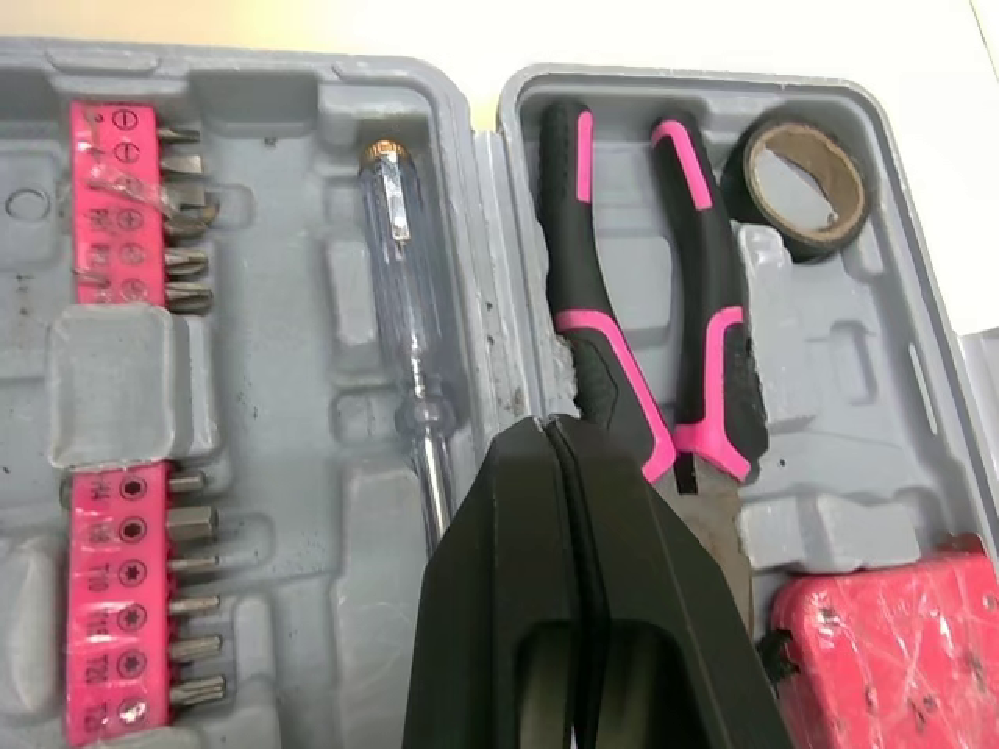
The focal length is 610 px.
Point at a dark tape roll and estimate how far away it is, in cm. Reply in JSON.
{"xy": [792, 139], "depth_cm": 17.5}
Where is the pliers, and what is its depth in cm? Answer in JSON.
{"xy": [698, 464], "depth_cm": 14.1}
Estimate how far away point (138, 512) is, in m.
0.11
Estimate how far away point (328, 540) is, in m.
0.13
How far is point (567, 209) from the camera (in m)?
0.14
